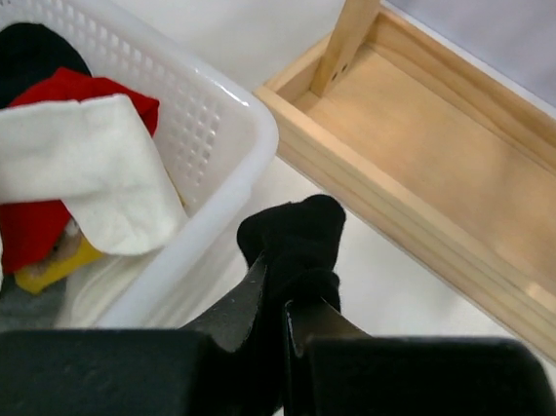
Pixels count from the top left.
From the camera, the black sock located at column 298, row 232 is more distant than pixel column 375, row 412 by 3.4 inches.
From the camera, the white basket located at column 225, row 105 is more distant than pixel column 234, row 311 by 6.6 inches.
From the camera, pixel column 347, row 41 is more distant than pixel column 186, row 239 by 6.4 inches.
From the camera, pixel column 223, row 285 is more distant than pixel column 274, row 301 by 7.8 inches.
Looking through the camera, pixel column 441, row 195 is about 15.2 inches away.
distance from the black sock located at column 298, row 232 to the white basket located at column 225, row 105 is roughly 6.6 inches
